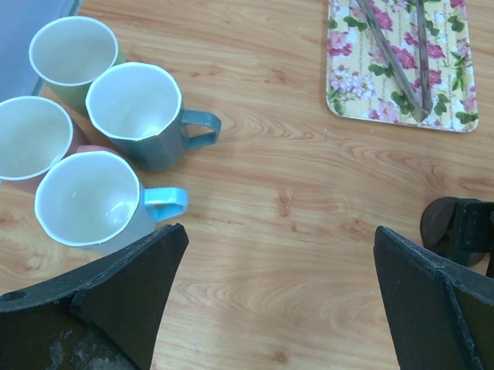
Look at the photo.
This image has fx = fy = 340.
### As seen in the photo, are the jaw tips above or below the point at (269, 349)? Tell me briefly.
In the photo, the jaw tips are above the point at (269, 349).

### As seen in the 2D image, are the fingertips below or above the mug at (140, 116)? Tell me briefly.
The fingertips appear below the mug at (140, 116) in the 2D image.

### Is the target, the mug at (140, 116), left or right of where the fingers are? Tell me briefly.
Going by the photo, left.

